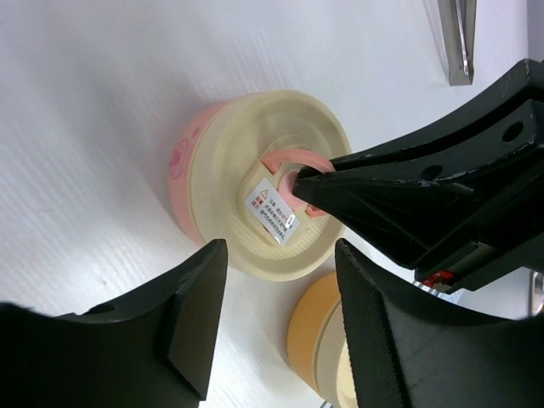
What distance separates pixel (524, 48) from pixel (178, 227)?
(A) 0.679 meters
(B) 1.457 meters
(A) 0.679 meters
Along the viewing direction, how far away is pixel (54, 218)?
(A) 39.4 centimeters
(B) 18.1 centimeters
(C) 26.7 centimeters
(B) 18.1 centimeters
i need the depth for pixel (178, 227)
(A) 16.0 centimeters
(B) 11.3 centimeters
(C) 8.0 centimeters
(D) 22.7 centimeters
(D) 22.7 centimeters
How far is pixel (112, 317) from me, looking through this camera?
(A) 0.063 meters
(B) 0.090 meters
(A) 0.063 meters
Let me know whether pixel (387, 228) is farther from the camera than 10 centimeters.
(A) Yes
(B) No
(A) Yes
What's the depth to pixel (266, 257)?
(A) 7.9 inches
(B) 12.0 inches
(A) 7.9 inches
